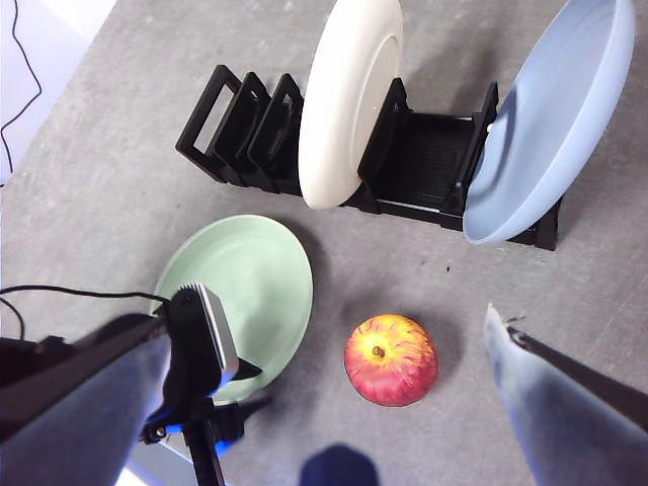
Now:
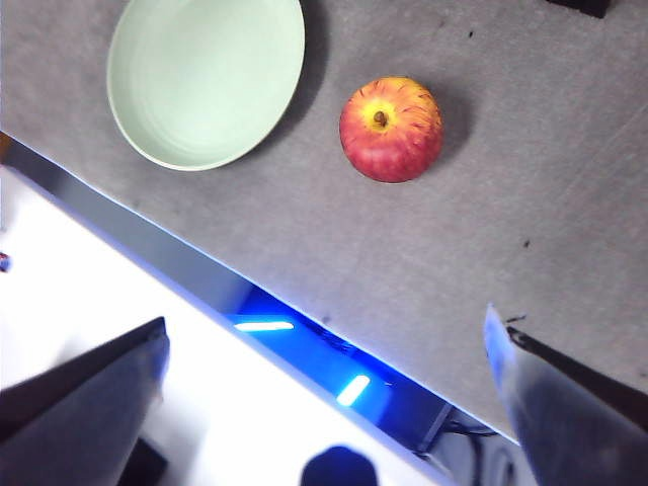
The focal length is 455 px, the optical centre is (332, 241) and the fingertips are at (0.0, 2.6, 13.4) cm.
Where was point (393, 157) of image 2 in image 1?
[393, 386]
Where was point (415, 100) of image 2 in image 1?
[405, 336]
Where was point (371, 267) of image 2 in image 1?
out of view
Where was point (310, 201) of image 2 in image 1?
[327, 426]
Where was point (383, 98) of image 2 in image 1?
[378, 335]
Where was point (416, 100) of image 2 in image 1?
[406, 336]
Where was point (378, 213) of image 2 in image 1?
[391, 435]
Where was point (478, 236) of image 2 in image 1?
[489, 455]
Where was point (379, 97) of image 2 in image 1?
[374, 334]
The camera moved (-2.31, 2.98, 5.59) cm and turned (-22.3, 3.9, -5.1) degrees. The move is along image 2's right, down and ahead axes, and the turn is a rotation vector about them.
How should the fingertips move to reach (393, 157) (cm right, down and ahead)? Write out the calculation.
In image 1: (393, 386)
Lens distortion: small
Corrected for the turn = (393, 386) rotated by (22.3, -3.9, 5.1) degrees = (355, 207)
Shift in y = 207 - 157 = 50 px
Pixels from centre = 207 - 241 = -34 px
Depth = (focal length * move down - pixels from centre * move ahead) / shift = (455 * 2.98 - (-34) * 5.59) / 50 = (1355.9 - (-190.06)) / 50 = 1545.96 / 50 = 30.9 cm
Right of the camera = (x - centre x) * depth / focal length = (393 - 332) * 30.9 / 455 = 4.1 cm
Down from the camera = (y - centre y) * depth / focal length = (157 - 241) * 30.9 / 455 = -5.7 cm
From the fingertips = (right, down, depth) - fingertips = (4.1, -5.7, 30.9) - (0.0, 2.6, 13.4) = (4.1, -8.3, 17.5) cm
Between the fingers? no
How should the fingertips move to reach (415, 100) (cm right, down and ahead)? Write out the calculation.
In image 1: (405, 336)
Lens distortion: small
Corrected for the turn = (405, 336) rotated by (22.3, -3.9, 5.1) degrees = (372, 161)
Shift in y = 161 - 100 = 61 px
Pixels from centre = 161 - 241 = -80 px
Depth = (focal length * move down - pixels from centre * move ahead) / shift = (455 * 2.98 - (-80) * 5.59) / 61 = (1355.9 - (-447.2)) / 61 = 1803.1 / 61 = 29.6 cm
Right of the camera = (x - centre x) * depth / focal length = (415 - 332) * 29.6 / 455 = 5.4 cm
Down from the camera = (y - centre y) * depth / focal length = (100 - 241) * 29.6 / 455 = -9.2 cm
From the fingertips = (right, down, depth) - fingertips = (5.4, -9.2, 29.6) - (0.0, 2.6, 13.4) = (5.4, -11.8, 16.2) cm
Between the fingers? no
